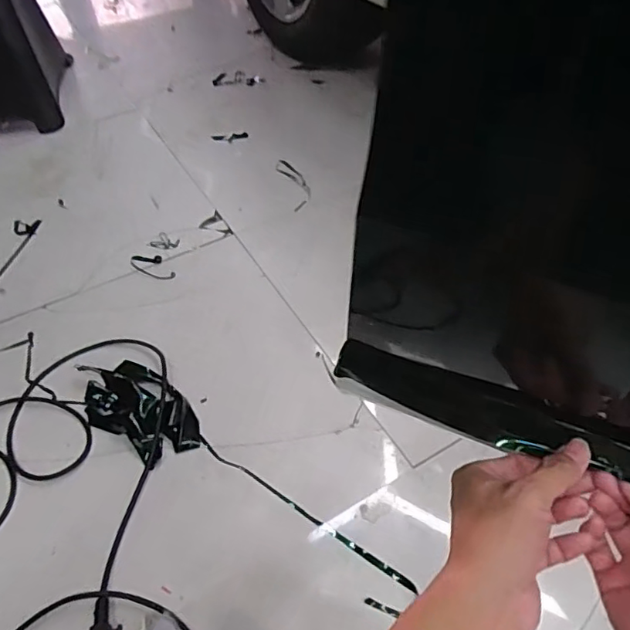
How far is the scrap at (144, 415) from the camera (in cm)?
82.2
